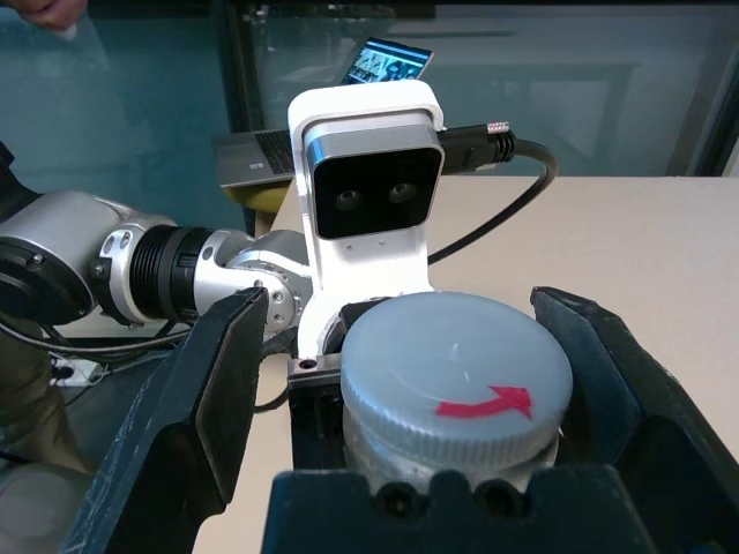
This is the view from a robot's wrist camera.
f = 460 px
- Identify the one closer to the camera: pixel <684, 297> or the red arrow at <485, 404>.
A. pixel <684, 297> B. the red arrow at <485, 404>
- B
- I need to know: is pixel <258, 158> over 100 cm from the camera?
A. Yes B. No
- B
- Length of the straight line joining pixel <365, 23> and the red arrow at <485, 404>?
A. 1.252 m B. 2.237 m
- A
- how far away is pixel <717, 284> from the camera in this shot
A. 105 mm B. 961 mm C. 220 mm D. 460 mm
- D
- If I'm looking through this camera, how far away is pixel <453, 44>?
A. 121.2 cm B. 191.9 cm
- A
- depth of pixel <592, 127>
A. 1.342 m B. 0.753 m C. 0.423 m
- A
